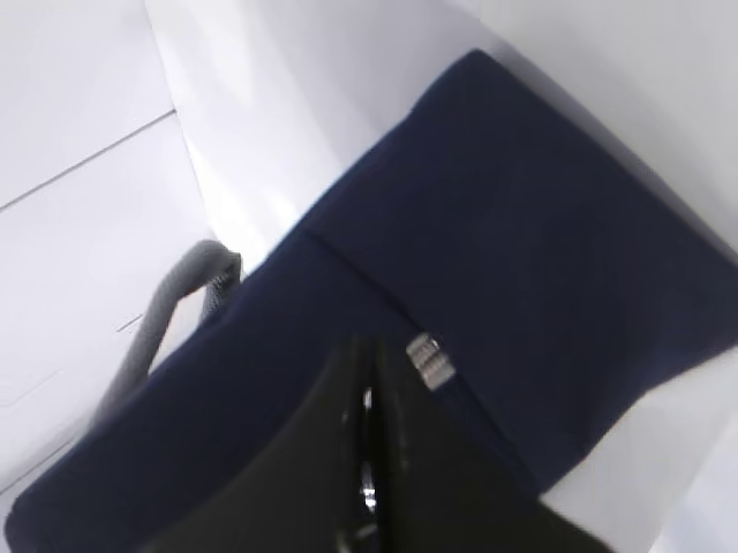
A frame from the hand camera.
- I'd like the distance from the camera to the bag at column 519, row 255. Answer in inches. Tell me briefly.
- The bag at column 519, row 255 is at a depth of 6.6 in.
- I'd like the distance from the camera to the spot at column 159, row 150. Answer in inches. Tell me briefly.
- The spot at column 159, row 150 is at a depth of 24.6 in.
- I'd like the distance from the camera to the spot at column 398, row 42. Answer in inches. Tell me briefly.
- The spot at column 398, row 42 is at a depth of 9.8 in.
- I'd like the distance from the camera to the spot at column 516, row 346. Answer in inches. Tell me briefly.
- The spot at column 516, row 346 is at a depth of 6.3 in.
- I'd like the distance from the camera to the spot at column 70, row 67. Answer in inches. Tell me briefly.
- The spot at column 70, row 67 is at a depth of 19.0 in.
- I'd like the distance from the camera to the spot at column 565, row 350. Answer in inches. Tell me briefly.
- The spot at column 565, row 350 is at a depth of 6.4 in.
